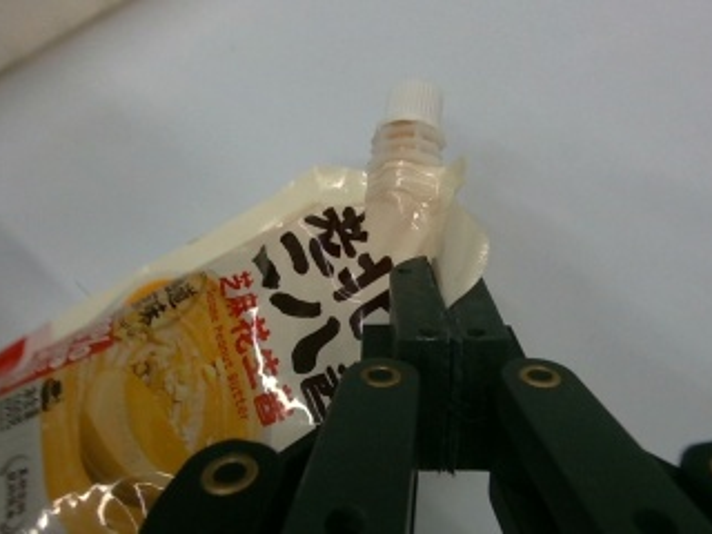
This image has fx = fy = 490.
which one closer to camera, the spot at pixel (526, 325) or the spot at pixel (303, 61)? Answer in a sentence.
=> That's the spot at pixel (526, 325).
Depth comparison between the spot at pixel (221, 114) and the spot at pixel (503, 363): which is farther? Answer in a sentence.
=> My answer is the spot at pixel (221, 114).
Give me the depth of the spot at pixel (443, 379). A rough figure will do. Tell me briefly.
=> Close to 8 centimetres.
How far does the spot at pixel (546, 116) lie from the point of view of this shot? A rough figure will do. Tell me briefly.
=> Roughly 18 centimetres from the viewpoint.
